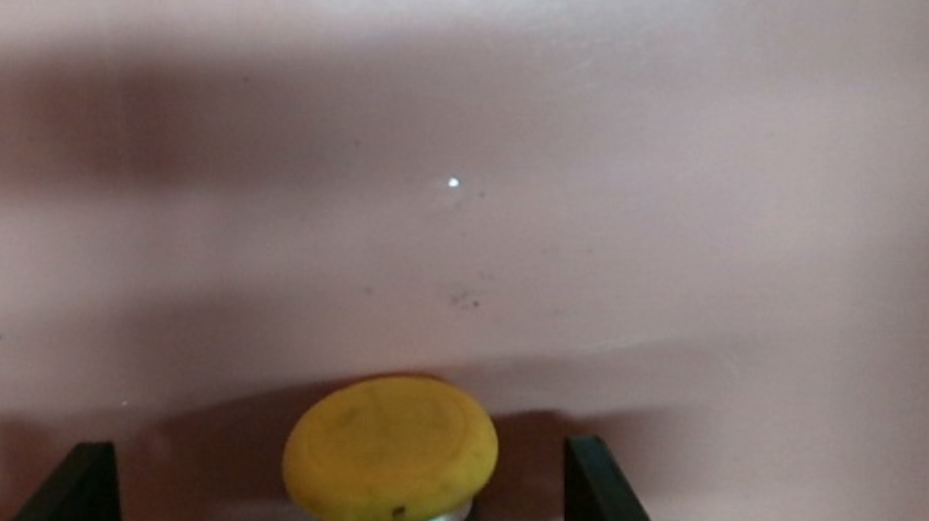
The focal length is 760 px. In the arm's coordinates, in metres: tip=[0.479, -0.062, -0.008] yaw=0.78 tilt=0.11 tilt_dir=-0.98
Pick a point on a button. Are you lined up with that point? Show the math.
Button: pixel (392, 465)
Where the gripper would land: (342, 457)
Gap right in the image ≈ 0.011 m
Gap up in the image ≈ 0.018 m
Image right, in the arm's axes = (cos(yaw), sin(yaw)) = (cos(0.78), sin(0.78)) = (0.711, 0.703)
Image up, in the arm's axes = (-sin(yaw), cos(yaw)) = (-0.703, 0.711)
Move = gap right × image right + gap up × image up = 0.011 × (0.711, 0.703) + 0.018 × (-0.703, 0.711) = (-0.005, 0.021) m
Goal = tip + move = (0.479, -0.062) + (-0.005, 0.021) = (0.474, -0.041) m
Length of the move = √((-0.005)² + 0.021²) = 0.022 m
Lined up (within 0.02 m)? 0.022 ≥ 0.02, so no
